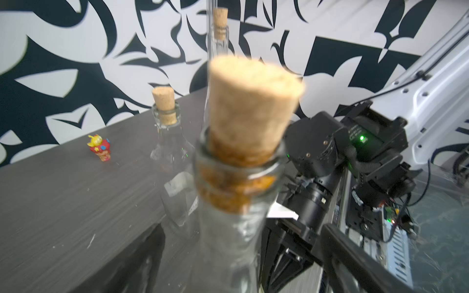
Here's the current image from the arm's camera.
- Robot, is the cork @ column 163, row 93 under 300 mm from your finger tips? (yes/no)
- yes
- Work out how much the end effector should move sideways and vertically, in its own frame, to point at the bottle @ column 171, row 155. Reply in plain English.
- Aligning the claw with the bottle @ column 171, row 155 in the gripper's frame takes 85 mm to the left and 21 mm down.
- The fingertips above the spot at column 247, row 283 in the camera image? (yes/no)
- Yes.
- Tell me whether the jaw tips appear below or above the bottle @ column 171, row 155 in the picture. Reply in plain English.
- The jaw tips appear below the bottle @ column 171, row 155 in the picture.
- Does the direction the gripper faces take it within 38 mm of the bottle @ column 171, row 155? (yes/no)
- no
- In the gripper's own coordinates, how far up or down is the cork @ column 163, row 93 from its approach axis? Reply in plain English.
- The up/down move of the end effector in its own frame that lines it up with the cork @ column 163, row 93 is 52 mm up.
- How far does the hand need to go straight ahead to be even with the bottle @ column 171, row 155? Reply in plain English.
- The forward offset of the bottle @ column 171, row 155 from the gripper's fingertips along the gripper's axis is 116 mm.
